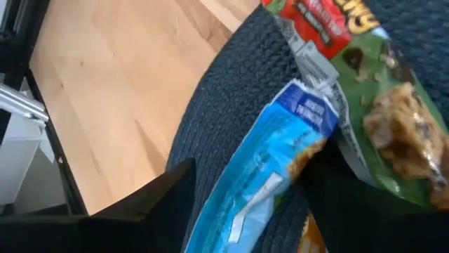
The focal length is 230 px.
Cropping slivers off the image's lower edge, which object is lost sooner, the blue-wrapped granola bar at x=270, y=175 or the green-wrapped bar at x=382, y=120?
The blue-wrapped granola bar.
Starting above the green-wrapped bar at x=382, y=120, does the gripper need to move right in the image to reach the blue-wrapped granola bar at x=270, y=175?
No.
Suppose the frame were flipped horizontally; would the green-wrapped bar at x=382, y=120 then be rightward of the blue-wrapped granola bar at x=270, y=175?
No.
